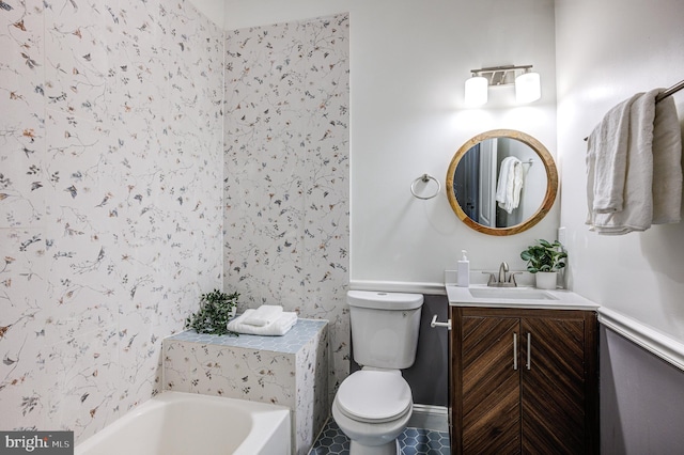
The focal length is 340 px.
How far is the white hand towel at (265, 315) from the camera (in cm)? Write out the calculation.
Opposite edges: (247, 325), (280, 305)
Actual span ≈ 22.9 cm
Span in pixels = sqrt((280 - 247)^2 + (325 - 305)^2) = 39 px
Distance = focal length * actual span / span in pixels = 340 * 22.9 / 39 = 199.6 cm
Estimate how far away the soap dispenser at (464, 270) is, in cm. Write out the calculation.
Opposite edges: (463, 249), (463, 287)
Actual span ≈ 22.3 cm
Span in pixels = 287 - 249 = 38 px
Distance = focal length * actual span / span in pixels = 340 * 22.3 / 38 = 199.5 cm
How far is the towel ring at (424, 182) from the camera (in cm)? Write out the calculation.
Opposite edges: (410, 186), (440, 186)
Actual span ≈ 19.4 cm
Span in pixels = 440 - 410 = 30 px
Distance = focal length * actual span / span in pixels = 340 * 19.4 / 30 = 219.9 cm
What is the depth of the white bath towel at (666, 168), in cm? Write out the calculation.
Opposite edges: (669, 97), (669, 224)
Actual span ≈ 38.9 cm
Span in pixels = 224 - 97 = 127 px
Distance = focal length * actual span / span in pixels = 340 * 38.9 / 127 = 104.1 cm
